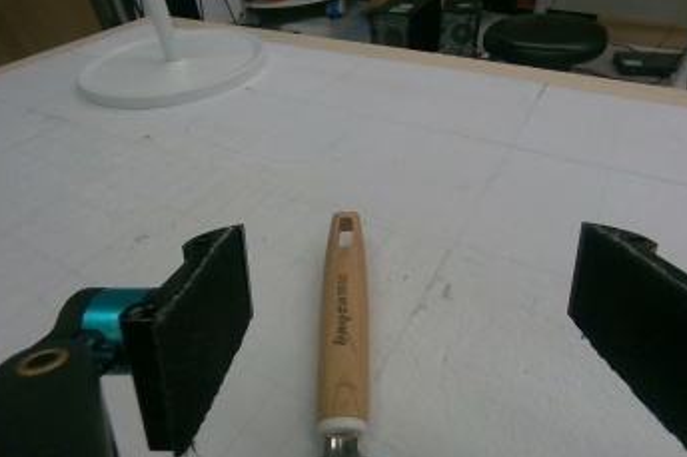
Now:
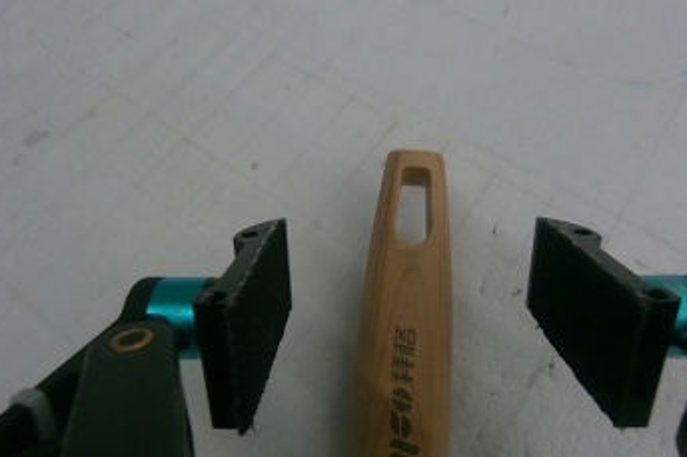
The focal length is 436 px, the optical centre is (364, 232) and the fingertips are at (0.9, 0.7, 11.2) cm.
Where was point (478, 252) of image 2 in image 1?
[384, 264]
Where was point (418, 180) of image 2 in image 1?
[348, 227]
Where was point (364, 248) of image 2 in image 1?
[323, 270]
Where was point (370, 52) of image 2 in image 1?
[324, 186]
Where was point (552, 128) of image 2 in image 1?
[420, 209]
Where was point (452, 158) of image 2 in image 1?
[369, 226]
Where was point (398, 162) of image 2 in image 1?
[337, 216]
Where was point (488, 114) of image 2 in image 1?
[387, 206]
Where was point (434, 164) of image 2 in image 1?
[354, 216]
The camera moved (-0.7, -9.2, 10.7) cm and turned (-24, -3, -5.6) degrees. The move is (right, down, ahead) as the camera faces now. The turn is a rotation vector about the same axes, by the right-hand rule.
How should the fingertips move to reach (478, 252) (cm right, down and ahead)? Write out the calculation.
Match in image 1: (384, 264)
Lens distortion: small
Without the rotation = (384, 264) rotated by (24, 3, 5.6) degrees = (415, 78)
Shift in y = 78 - 252 = -174 px
Pixels from centre = 78 - 232 = -154 px
Depth = (focal length * move down - pixels from centre * move ahead) / shift = (436 * (-9.2) - (-154) * 10.7) / (-174) = (-4011.2 - (-1647.8)) / (-174) = -2363.4 / (-174) = 13.6 cm
Right of the camera = (x - centre x) * depth / focal length = (478 - 364) * 13.6 / 436 = 3.6 cm
Down from the camera = (y - centre y) * depth / focal length = (252 - 232) * 13.6 / 436 = 0.6 cm
Offset = (right, down, depth) - fingertips = (3.6, 0.6, 13.6) - (0.9, 0.7, 11.2) = (2.7, -0.1, 2.4) cm
Between the fingers? no
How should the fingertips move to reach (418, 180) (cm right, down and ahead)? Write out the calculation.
Match in image 1: (348, 227)
Lens distortion: small
Without the rotation = (348, 227) rotated by (24, 3, 5.6) degrees = (381, 32)
Shift in y = 32 - 180 = -148 px
Pixels from centre = 32 - 232 = -200 px
Depth = (focal length * move down - pixels from centre * move ahead) / shift = (436 * (-9.2) - (-200) * 10.7) / (-148) = (-4011.2 - (-2140)) / (-148) = -1871.2 / (-148) = 12.6 cm
Right of the camera = (x - centre x) * depth / focal length = (418 - 364) * 12.6 / 436 = 1.6 cm
Down from the camera = (y - centre y) * depth / focal length = (180 - 232) * 12.6 / 436 = -1.5 cm
Offset = (right, down, depth) - fingertips = (1.6, -1.5, 12.6) - (0.9, 0.7, 11.2) = (0.7, -2.2, 1.4) cm
Between the fingers? no
